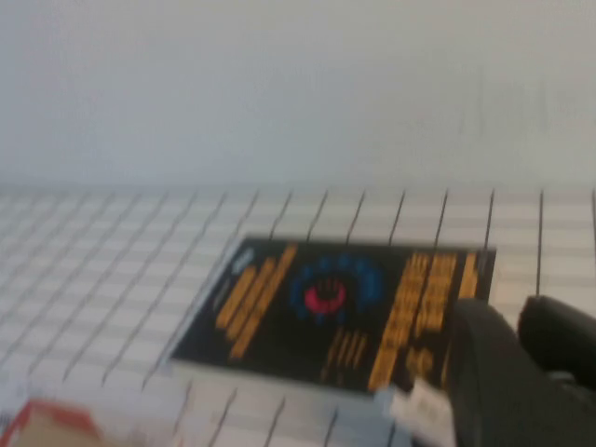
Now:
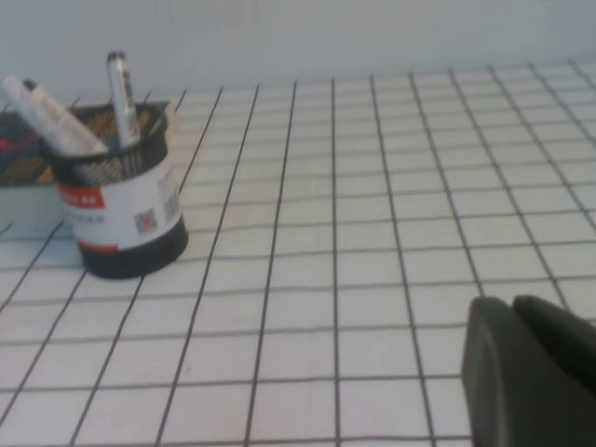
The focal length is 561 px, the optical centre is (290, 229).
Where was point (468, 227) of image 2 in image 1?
out of view
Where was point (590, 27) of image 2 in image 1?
out of view
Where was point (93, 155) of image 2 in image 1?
out of view
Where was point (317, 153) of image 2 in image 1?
out of view
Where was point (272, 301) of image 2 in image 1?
out of view
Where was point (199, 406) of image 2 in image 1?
out of view
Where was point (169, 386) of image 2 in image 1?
out of view
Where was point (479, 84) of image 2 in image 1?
out of view
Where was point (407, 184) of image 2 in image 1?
out of view
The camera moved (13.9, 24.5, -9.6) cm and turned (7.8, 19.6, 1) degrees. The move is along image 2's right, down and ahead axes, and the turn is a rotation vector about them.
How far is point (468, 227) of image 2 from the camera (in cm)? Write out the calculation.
Match in image 1: out of view, so can't triangulate
Depth by eye ≈ 43.3 cm
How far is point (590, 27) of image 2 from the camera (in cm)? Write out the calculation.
Match in image 1: out of view, so can't triangulate
Depth by eye ≈ 66.3 cm
